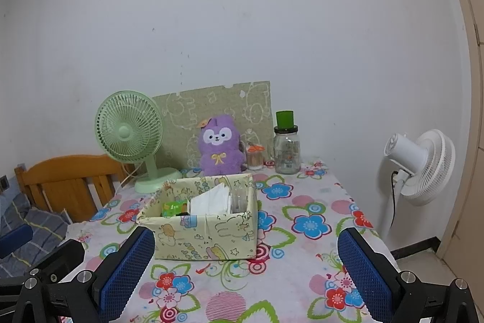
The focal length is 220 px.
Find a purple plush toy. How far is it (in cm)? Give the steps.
Pixel: (218, 142)
Endpoints: (198, 147), (238, 143)
Span in the image = sqrt((238 - 198)^2 + (147 - 143)^2) = 40 px
Real span: about 13.2 cm
Distance from the camera = focal length * real span / span in the image = 220 * 13.2 / 40 = 72.6 cm
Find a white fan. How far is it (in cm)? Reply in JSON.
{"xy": [426, 161], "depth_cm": 57.4}
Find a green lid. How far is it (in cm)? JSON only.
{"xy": [284, 117], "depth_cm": 62.1}
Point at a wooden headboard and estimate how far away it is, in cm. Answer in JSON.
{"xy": [60, 178], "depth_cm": 81.1}
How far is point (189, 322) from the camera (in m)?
0.243
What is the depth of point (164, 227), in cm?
32.8
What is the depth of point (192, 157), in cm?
80.9
